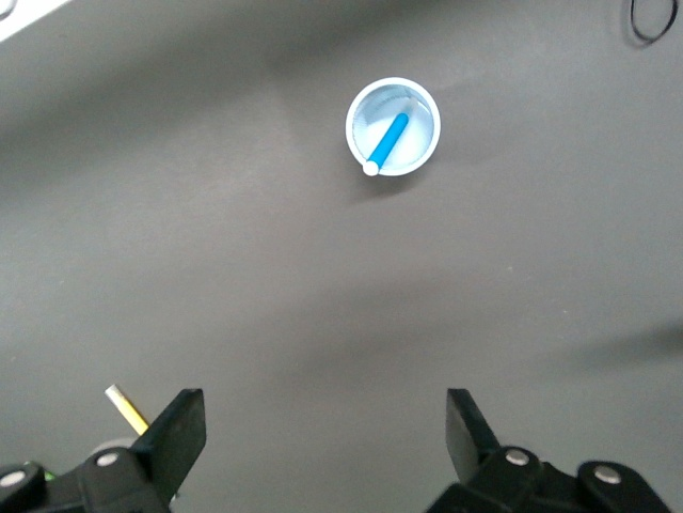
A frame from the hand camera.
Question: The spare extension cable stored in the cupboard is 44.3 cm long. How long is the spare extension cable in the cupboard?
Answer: The spare extension cable is 44.3 cm long.

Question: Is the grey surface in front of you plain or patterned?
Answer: Plain, with no printed pattern

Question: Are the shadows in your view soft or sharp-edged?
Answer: Mostly soft and diffuse

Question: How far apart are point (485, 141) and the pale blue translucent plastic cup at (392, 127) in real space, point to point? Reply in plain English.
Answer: The distance from point (485, 141) to the pale blue translucent plastic cup at (392, 127) is 120 millimetres.

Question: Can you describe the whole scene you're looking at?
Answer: I'm looking down at a mostly empty grey surface with a round white container holding a blue stick-like object with a white end. My two black gripper fingers show at the bottom, with a thin yellow object partly hidden behind the left one. A dark, curved, cord-like item is at the top right corner.

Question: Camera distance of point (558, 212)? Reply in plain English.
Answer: Point (558, 212) has a depth from the camera of 479 millimetres.

